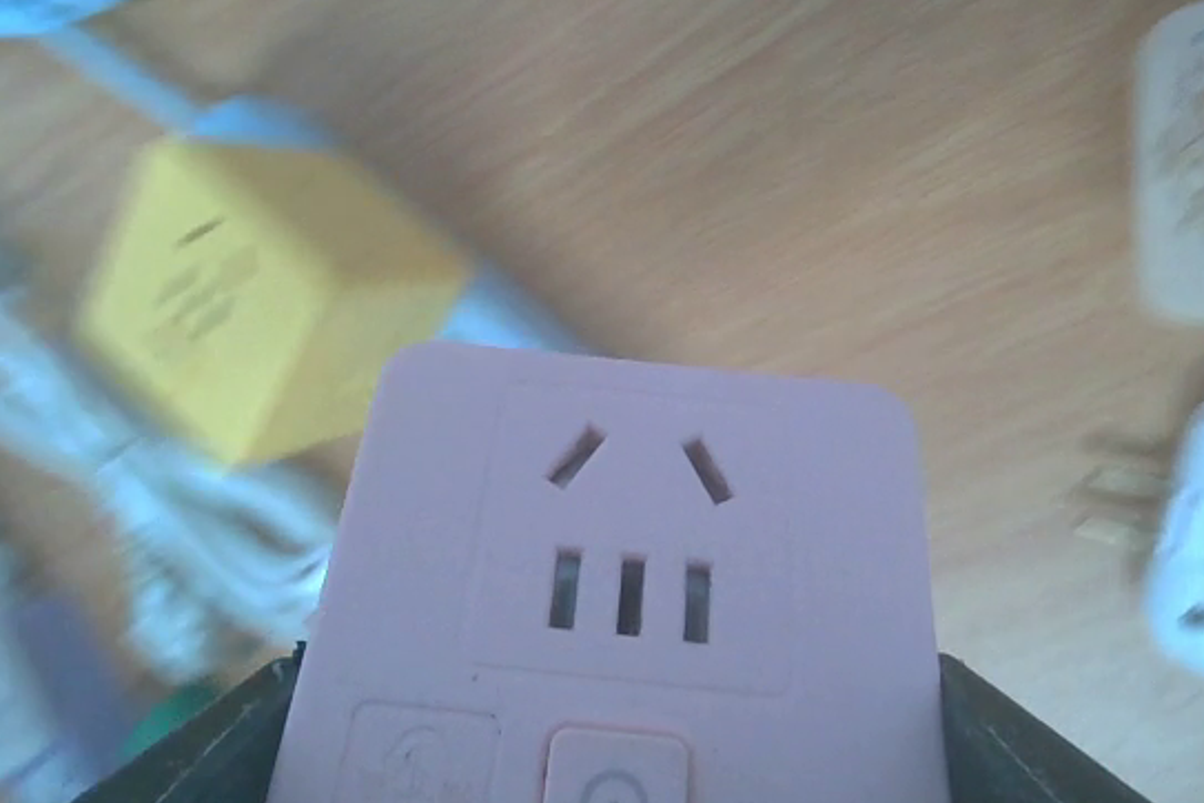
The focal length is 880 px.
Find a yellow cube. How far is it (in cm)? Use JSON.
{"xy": [260, 285], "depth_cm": 19.3}
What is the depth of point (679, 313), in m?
0.245
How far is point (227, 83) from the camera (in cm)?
29.5
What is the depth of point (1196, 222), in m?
0.194
